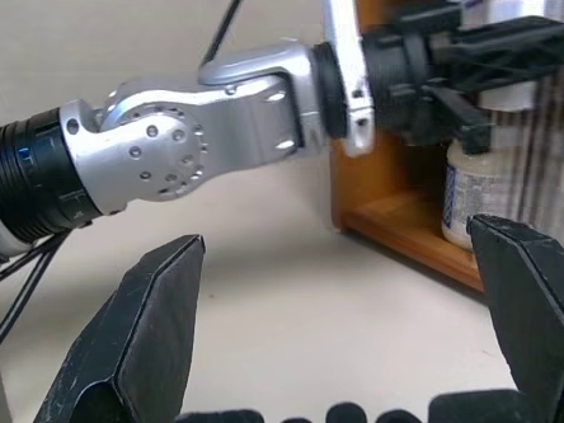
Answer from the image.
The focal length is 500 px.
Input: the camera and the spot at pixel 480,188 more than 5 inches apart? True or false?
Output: true
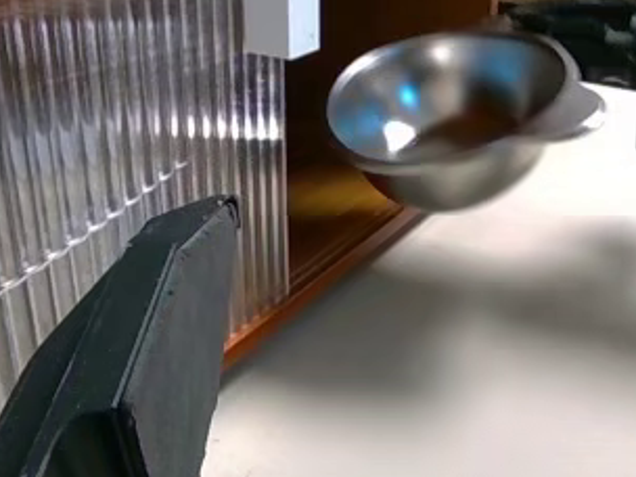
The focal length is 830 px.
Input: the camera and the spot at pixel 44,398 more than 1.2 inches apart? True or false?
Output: true
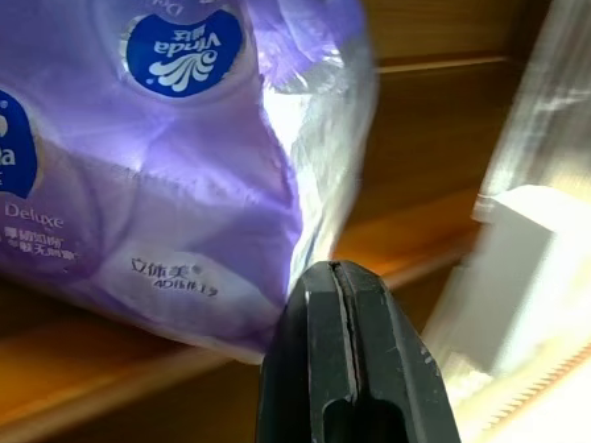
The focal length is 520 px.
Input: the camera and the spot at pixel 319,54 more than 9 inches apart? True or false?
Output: false
